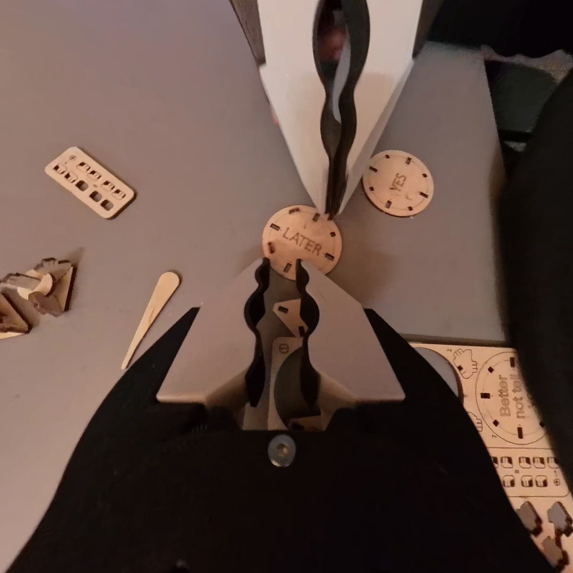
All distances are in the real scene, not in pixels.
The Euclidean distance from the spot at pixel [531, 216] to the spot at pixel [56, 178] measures 30 centimeters.
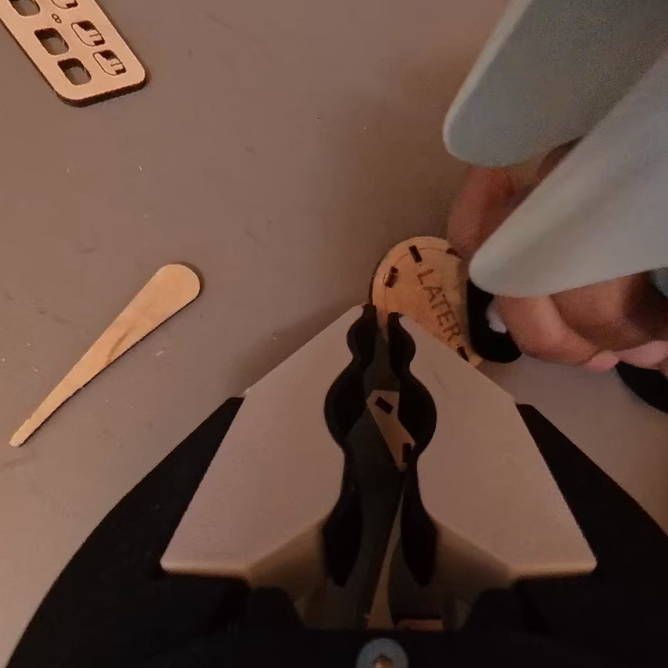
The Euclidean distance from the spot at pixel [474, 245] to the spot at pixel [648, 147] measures 9 centimeters.
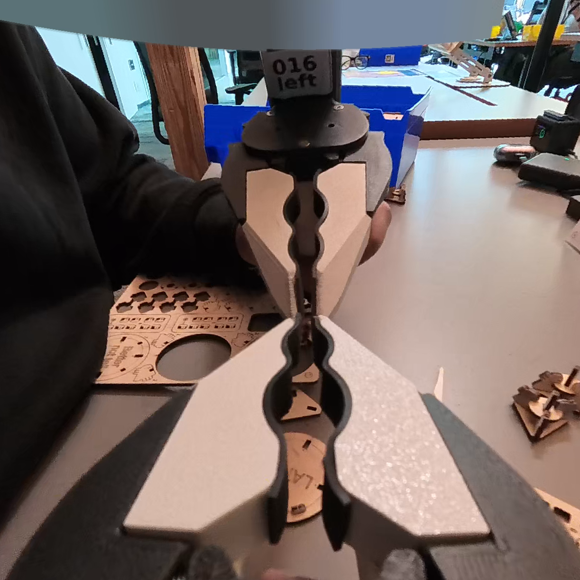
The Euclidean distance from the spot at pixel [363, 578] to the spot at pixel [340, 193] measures 17 centimeters.
